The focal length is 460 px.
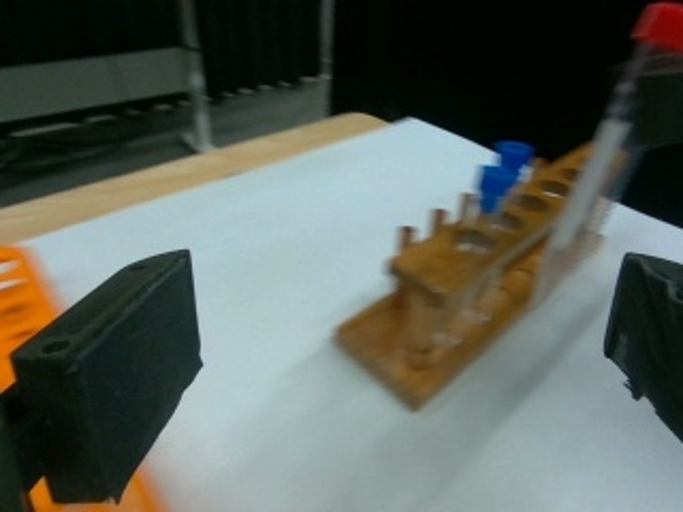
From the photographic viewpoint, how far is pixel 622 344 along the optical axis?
0.084 metres

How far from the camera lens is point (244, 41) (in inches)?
87.97

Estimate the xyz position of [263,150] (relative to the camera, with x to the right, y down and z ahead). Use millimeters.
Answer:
(-90, -124, 546)

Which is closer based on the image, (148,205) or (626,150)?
(626,150)

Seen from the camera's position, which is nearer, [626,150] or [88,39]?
[626,150]

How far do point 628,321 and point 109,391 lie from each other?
8.7cm

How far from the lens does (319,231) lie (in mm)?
385

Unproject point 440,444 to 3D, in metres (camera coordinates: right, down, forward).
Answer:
(0.051, 0.097, 0.236)

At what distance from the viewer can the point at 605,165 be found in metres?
0.172

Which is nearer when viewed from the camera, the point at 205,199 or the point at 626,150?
the point at 626,150

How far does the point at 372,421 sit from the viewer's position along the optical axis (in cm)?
24.6

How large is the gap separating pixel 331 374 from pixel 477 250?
110 mm

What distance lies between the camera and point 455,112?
4.040ft

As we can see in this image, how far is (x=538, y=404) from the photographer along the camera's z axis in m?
0.258

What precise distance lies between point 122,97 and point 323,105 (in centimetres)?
101.3

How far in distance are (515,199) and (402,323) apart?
0.335 ft

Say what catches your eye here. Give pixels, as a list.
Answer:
- pegged rack [483, 289]

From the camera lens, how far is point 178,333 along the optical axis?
0.290ft
